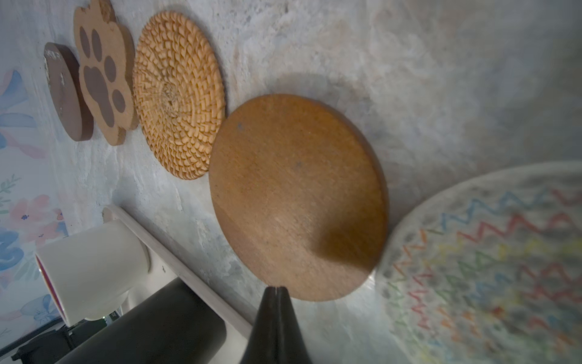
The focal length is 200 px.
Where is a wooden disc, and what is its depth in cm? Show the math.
Pixel: (298, 185)
Endpoints: (298, 96), (298, 298)
Size in the image = 298 - 96 = 202 px
Real size ≈ 10.4 cm
Depth = focal length * real size / size in the image = 200 * 10.4 / 202 = 10.3 cm
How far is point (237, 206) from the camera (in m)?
0.13
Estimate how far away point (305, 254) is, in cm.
11.1
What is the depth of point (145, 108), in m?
0.17
